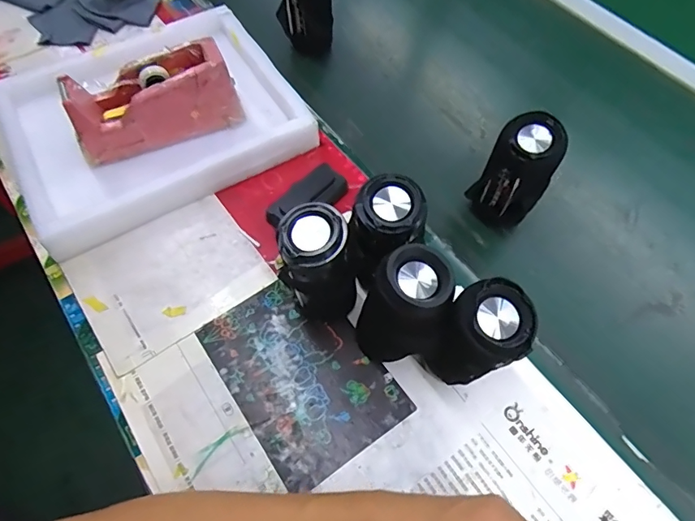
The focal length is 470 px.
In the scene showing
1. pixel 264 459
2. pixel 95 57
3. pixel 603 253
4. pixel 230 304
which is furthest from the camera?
pixel 95 57

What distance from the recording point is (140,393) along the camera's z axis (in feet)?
1.52

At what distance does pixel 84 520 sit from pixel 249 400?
16.5 cm

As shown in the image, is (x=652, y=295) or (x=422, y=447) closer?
(x=422, y=447)

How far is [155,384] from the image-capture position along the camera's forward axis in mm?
470

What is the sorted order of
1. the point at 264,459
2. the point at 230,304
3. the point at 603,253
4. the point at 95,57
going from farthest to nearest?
the point at 95,57
the point at 603,253
the point at 230,304
the point at 264,459

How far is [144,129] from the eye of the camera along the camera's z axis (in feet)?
1.86

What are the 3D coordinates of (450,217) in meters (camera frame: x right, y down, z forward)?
(0.132, -0.056, 0.607)

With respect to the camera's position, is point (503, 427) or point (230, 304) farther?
point (230, 304)

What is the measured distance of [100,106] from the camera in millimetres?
568

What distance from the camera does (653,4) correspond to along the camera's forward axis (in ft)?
3.90

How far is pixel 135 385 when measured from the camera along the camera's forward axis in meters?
0.47

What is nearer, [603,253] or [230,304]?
[230,304]

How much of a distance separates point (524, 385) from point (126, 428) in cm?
39.9

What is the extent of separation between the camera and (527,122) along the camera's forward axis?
482mm

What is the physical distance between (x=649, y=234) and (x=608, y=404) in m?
0.24

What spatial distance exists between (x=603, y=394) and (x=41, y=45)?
910 millimetres

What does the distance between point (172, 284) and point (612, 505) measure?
0.49 metres

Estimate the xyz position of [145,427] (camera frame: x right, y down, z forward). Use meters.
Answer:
(-0.198, 0.163, 0.448)

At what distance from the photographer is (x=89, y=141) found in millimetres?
544

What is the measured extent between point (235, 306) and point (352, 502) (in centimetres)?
24.5

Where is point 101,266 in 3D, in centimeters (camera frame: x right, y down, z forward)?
(-28.8, 0.7, 53.3)

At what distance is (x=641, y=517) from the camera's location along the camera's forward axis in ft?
1.41
